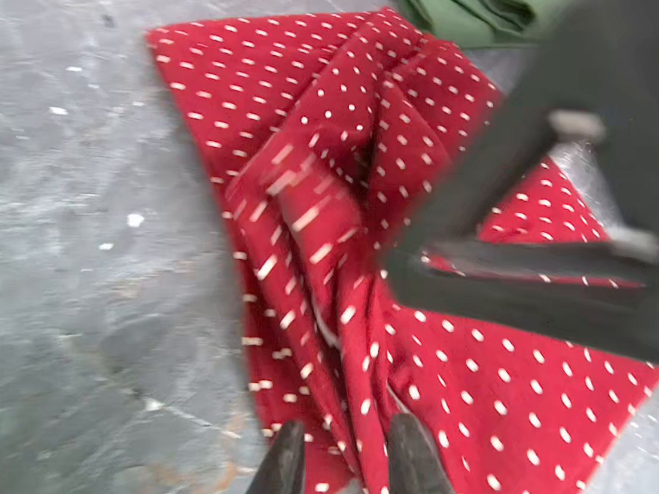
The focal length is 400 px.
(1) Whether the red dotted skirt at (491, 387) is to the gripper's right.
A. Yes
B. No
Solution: A
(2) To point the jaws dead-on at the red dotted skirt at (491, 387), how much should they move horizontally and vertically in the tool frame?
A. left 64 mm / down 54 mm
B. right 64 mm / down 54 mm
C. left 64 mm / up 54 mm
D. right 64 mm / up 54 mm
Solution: B
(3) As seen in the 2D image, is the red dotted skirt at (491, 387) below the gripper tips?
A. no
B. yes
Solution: A
